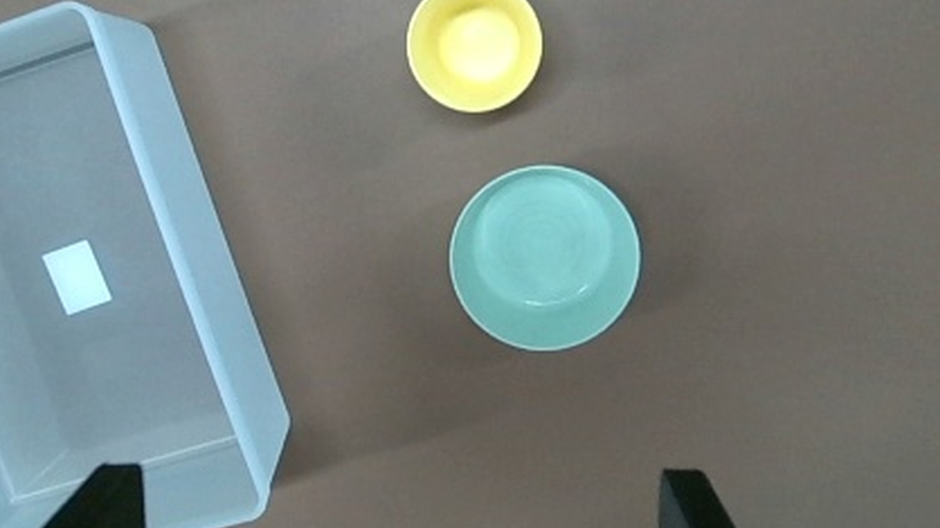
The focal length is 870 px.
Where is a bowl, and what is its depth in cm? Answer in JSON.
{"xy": [545, 257], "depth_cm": 58.9}
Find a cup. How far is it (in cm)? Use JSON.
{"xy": [475, 43], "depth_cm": 56.1}
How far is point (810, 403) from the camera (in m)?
0.600
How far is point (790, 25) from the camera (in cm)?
56.3
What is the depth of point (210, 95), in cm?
58.7
